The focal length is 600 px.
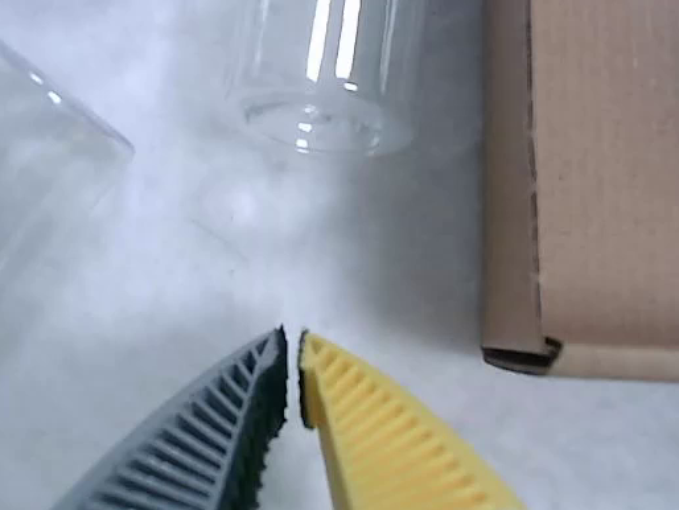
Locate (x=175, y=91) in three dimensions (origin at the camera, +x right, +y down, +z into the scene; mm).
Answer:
(-45, -45, 164)

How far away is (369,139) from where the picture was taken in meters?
0.160

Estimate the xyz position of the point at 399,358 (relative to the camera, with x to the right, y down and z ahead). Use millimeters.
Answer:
(15, 26, 151)

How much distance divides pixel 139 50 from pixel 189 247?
5.9 cm

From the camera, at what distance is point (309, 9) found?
0.547ft

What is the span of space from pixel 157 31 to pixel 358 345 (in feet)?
0.341

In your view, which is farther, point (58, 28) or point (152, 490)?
point (58, 28)

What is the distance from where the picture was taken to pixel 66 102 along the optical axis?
0.164 metres

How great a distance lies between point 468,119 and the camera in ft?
0.524

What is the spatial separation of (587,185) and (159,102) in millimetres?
116

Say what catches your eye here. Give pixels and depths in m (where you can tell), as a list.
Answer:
- white counter (235, 263): 0.155 m
- clear plastic bottle (333, 50)
- brown cardboard box (617, 144): 0.155 m

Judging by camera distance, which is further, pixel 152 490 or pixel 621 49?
pixel 621 49

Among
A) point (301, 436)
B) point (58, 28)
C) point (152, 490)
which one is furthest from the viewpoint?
point (58, 28)

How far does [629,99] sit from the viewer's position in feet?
0.515

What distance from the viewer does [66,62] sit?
0.166 m

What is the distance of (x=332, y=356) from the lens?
0.399ft

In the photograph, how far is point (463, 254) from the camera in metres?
0.154

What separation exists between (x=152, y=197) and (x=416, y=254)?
0.072 metres
